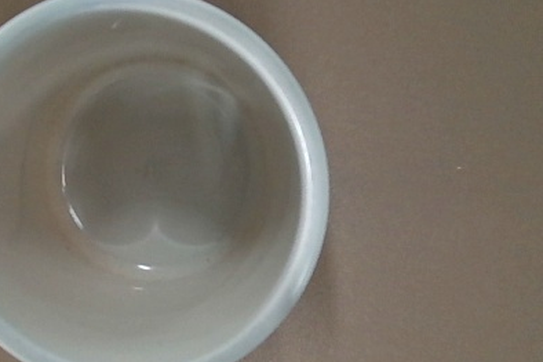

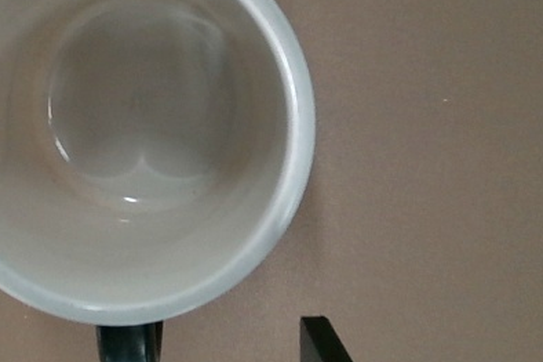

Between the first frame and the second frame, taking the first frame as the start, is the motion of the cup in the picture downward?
No.
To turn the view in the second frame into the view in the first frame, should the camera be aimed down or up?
Up.
